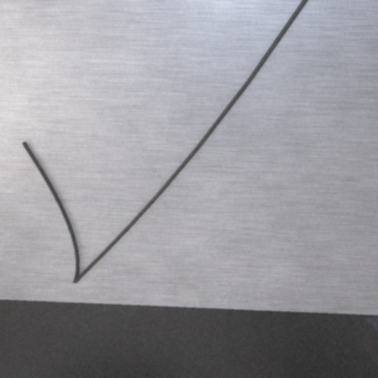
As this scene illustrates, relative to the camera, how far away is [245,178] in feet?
1.176

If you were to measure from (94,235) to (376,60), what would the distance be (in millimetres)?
348

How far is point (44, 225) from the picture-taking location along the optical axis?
368 mm

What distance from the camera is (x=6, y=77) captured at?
0.325 m

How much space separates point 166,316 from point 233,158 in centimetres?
112.2

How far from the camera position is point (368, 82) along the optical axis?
1.102 ft

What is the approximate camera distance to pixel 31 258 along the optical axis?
37.8cm

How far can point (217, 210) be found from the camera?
0.367 metres

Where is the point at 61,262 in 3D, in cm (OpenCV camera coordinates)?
(-15.3, 8.9, 38.0)

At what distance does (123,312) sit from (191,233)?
107.6 cm

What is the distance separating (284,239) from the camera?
0.378 m

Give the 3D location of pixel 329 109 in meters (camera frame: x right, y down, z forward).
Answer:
(0.143, -0.081, 0.342)

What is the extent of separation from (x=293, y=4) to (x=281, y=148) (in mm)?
137

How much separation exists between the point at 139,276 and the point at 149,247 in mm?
40

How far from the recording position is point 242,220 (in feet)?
1.217

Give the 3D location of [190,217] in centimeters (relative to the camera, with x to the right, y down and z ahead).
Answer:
(0.2, 3.2, 36.9)

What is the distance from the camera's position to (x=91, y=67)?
1.067 feet
